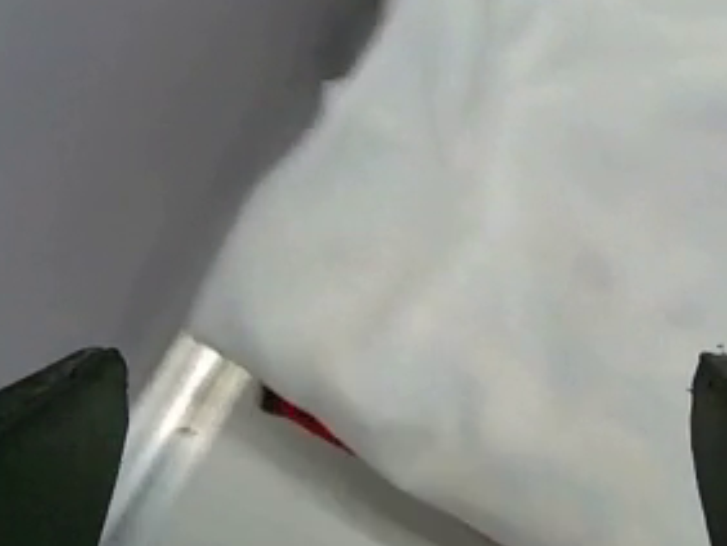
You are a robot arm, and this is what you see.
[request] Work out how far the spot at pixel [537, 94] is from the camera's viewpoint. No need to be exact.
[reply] Around 32 cm.
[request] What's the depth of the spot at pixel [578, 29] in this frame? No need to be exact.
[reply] Depth: 32 cm.
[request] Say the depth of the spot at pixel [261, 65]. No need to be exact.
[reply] Close to 41 cm.
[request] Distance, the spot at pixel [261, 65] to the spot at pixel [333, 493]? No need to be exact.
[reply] Roughly 17 cm.
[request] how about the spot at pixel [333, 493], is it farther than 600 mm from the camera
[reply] No
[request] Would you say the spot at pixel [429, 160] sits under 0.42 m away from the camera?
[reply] Yes
